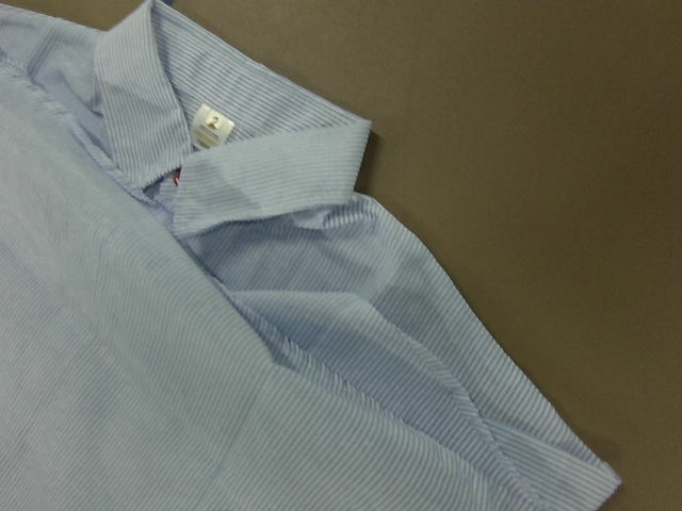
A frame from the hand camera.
Point (32,400) vs point (564,42), which is nearer the lens? Format: JSON
Answer: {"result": "point (564,42)"}
Point (264,344) vs point (53,292), which is nearer the lens? Format: JSON
Answer: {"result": "point (264,344)"}
I want to know how far the white label at (211,127) is from the camera. Use mm. Format: JSON
Answer: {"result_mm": 276}
